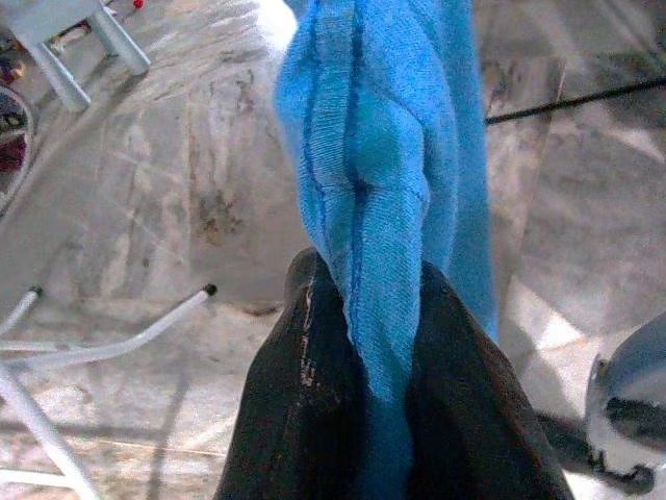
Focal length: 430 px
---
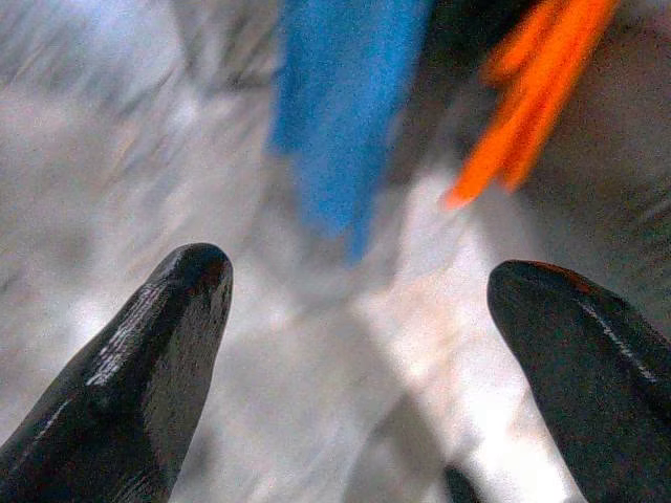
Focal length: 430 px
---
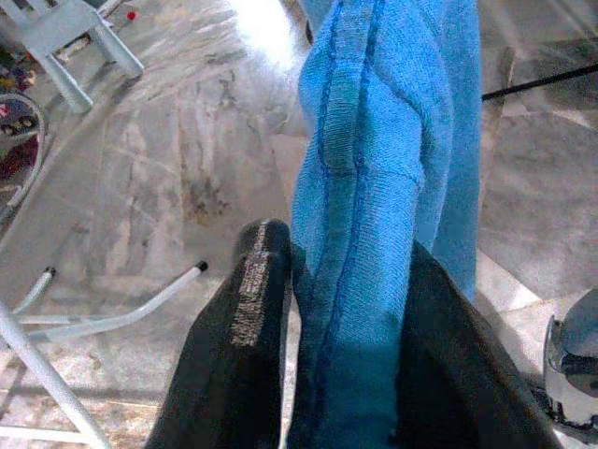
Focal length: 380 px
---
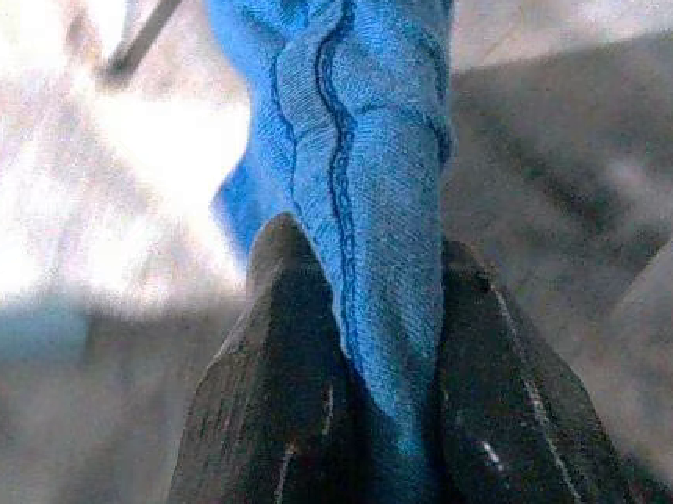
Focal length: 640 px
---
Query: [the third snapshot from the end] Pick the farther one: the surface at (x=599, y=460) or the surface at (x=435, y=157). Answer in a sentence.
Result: Between the surface at (x=435, y=157) and the surface at (x=599, y=460), the one that lies farther from the camera is the surface at (x=435, y=157).
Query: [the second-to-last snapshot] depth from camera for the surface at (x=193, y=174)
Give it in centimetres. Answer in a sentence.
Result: From where the picture was taken, the surface at (x=193, y=174) is about 115.1 centimeters away.
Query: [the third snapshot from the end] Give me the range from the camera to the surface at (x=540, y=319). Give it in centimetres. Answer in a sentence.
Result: From the look of it, the surface at (x=540, y=319) is 8.4 centimeters from the camera.
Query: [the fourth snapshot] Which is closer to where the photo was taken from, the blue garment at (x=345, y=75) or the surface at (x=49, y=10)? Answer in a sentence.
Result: Comparing how far the blue garment at (x=345, y=75) and the surface at (x=49, y=10) are from the camera, the nearer is the blue garment at (x=345, y=75).
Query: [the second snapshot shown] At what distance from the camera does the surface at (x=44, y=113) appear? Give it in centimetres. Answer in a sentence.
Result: The camera's distance to the surface at (x=44, y=113) comes out to 90.4 centimeters.
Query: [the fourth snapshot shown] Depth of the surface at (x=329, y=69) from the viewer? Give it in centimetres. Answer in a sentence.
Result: Looking through the camera, the surface at (x=329, y=69) is about 8.7 centimeters away.
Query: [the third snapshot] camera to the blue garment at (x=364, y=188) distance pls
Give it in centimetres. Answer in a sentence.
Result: Along the camera's viewing axis, the blue garment at (x=364, y=188) is 7.1 centimeters out.
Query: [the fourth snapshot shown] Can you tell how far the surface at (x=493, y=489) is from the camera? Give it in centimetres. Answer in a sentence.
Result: The surface at (x=493, y=489) has a depth from the camera of 5.7 centimeters.
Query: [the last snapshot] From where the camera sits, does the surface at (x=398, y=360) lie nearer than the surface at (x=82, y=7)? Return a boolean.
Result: true
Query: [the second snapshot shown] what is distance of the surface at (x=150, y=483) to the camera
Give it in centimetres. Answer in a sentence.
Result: The surface at (x=150, y=483) has a depth from the camera of 6.6 centimeters.
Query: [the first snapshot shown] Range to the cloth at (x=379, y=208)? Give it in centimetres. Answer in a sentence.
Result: The camera depth at the cloth at (x=379, y=208) is 6.6 centimeters.
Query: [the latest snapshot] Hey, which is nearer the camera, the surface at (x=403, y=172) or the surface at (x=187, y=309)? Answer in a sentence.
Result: Measured from the camera, the closer of the surface at (x=403, y=172) and the surface at (x=187, y=309) is the surface at (x=403, y=172).
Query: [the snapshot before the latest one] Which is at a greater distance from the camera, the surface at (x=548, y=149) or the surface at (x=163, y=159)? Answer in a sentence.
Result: From the camera's viewpoint, the farther of the surface at (x=548, y=149) and the surface at (x=163, y=159) is the surface at (x=163, y=159).
